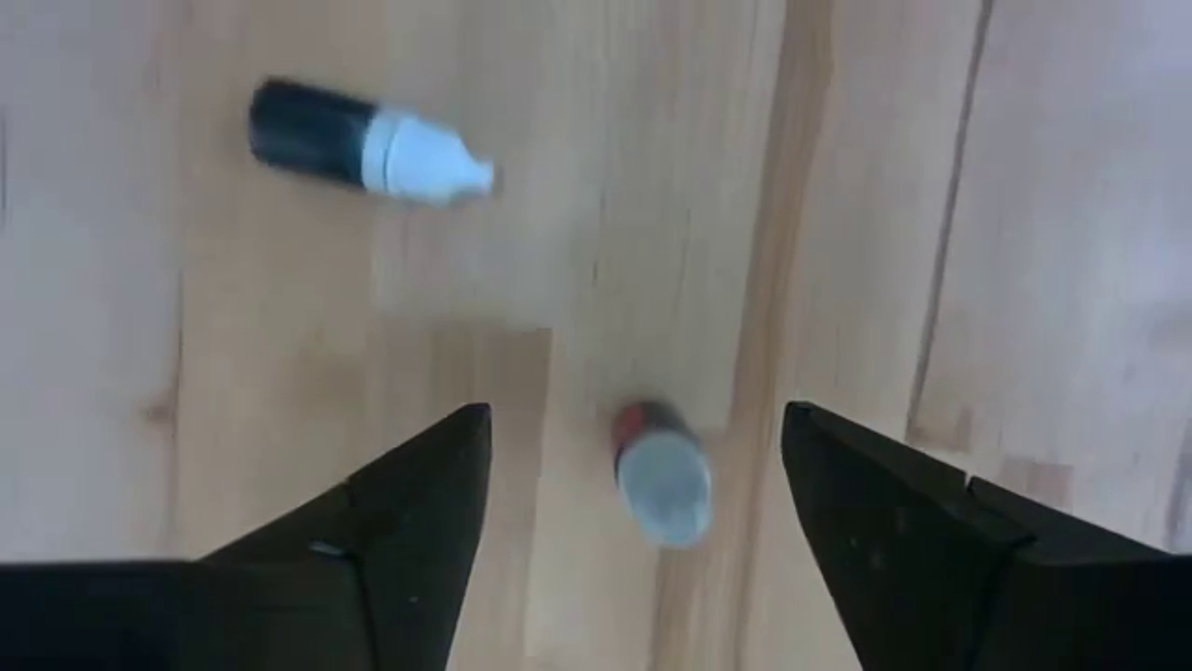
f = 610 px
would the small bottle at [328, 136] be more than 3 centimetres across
nope

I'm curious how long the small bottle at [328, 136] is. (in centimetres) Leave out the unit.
4.9

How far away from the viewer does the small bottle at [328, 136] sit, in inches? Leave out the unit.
4.7

